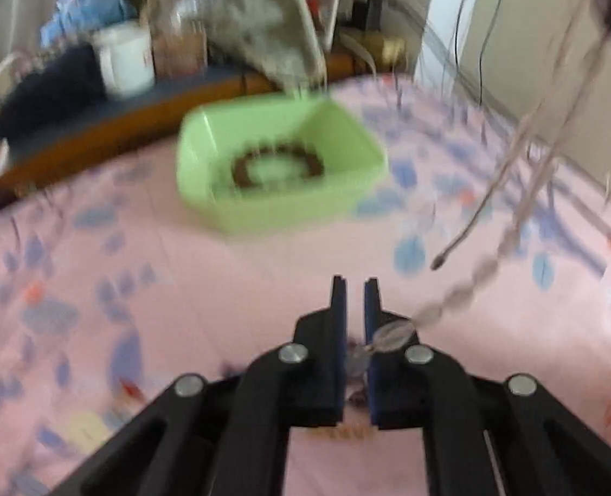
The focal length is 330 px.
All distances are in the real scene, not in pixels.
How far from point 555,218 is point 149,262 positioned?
41.0 centimetres

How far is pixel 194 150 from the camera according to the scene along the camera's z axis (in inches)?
12.04

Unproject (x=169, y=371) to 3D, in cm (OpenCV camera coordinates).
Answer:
(-9.1, 8.2, 19.7)

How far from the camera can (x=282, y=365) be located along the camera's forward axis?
77 millimetres

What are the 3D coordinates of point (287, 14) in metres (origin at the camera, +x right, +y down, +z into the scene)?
(-0.035, -0.303, 0.362)

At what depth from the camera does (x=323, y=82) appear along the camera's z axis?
46.2 cm

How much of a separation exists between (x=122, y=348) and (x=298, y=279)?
0.14 m

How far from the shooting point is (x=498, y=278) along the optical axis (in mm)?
247

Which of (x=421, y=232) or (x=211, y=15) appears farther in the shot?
(x=211, y=15)

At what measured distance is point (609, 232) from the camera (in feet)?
0.93

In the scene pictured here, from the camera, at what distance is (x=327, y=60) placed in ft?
1.54

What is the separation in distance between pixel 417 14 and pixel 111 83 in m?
0.48

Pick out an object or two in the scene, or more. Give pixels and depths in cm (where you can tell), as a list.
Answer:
- green tray (200, 149): 32.1 cm
- clear bead necklace (460, 291)

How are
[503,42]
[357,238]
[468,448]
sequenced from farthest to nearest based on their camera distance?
[503,42] → [357,238] → [468,448]

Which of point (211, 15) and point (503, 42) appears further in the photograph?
point (503, 42)

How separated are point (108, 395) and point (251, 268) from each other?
0.15 metres

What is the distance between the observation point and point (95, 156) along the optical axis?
1.147ft

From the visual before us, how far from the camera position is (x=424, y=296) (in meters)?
0.24
